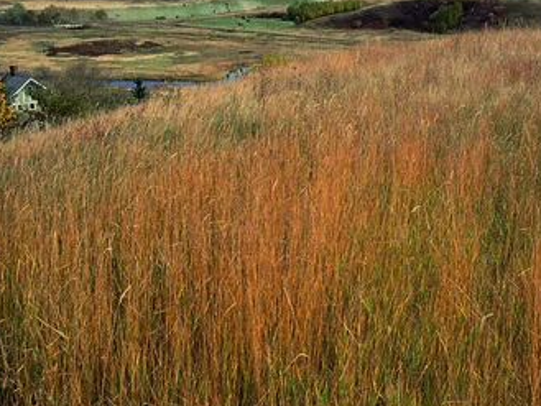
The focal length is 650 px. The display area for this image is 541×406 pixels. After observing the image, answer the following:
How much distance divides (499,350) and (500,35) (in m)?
14.1

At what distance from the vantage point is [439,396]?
205cm

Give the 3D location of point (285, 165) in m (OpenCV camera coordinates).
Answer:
(0.11, -0.26, 4.49)

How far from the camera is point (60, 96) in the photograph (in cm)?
5031

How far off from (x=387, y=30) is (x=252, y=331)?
259ft

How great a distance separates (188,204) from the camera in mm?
3542

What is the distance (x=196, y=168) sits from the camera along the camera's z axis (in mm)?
4218

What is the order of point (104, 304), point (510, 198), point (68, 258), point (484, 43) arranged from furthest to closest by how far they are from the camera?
1. point (484, 43)
2. point (510, 198)
3. point (68, 258)
4. point (104, 304)

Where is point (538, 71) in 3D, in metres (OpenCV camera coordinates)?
(3.85, -1.89, 9.17)

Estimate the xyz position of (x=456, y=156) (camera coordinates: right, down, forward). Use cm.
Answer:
(133, -33, 460)

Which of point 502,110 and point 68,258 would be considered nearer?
point 68,258

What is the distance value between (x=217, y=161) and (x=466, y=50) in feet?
31.6

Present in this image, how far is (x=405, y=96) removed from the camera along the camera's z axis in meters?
7.74

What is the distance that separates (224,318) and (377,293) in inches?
26.2

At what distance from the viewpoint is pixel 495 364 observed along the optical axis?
2.16 metres

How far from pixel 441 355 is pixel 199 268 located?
1.11 meters

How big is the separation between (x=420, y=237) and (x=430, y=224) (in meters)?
0.23

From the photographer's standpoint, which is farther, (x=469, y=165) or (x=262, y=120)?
(x=262, y=120)

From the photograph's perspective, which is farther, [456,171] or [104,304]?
[456,171]

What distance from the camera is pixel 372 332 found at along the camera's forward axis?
7.84 feet

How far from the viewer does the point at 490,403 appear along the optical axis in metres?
1.91

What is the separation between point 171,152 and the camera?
5.31 metres

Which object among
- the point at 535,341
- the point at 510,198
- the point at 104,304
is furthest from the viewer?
the point at 510,198
